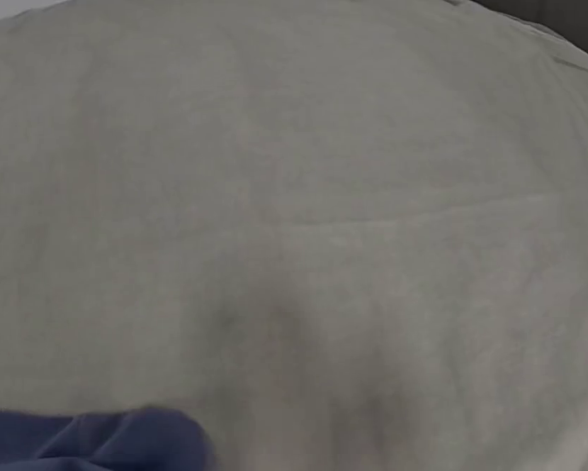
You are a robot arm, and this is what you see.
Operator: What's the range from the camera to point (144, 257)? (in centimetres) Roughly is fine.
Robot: 17
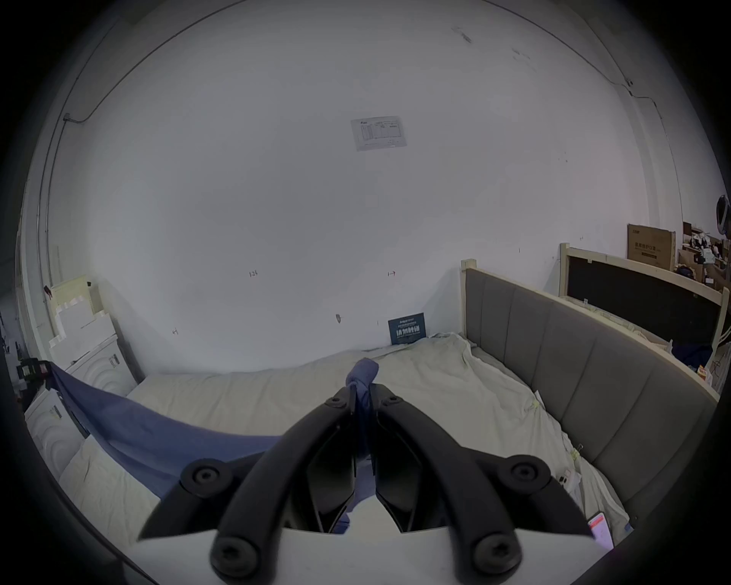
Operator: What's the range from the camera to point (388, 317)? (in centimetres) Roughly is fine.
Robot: 100
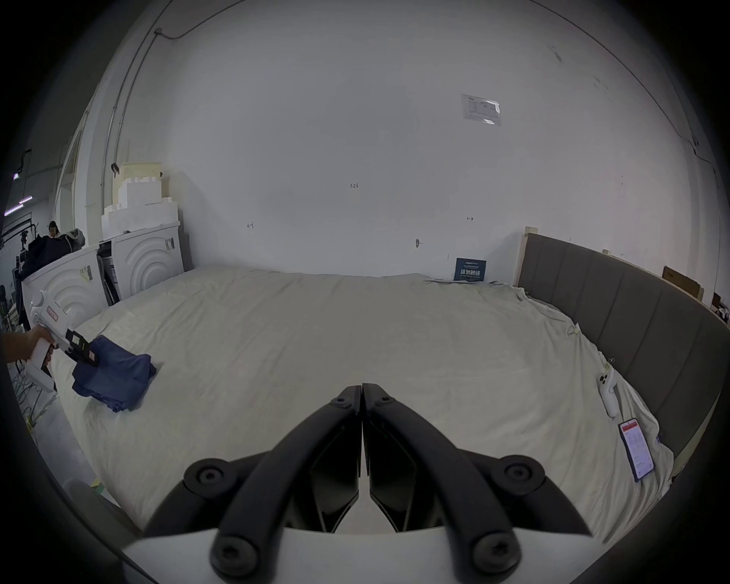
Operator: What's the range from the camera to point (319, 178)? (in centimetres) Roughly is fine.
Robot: 102
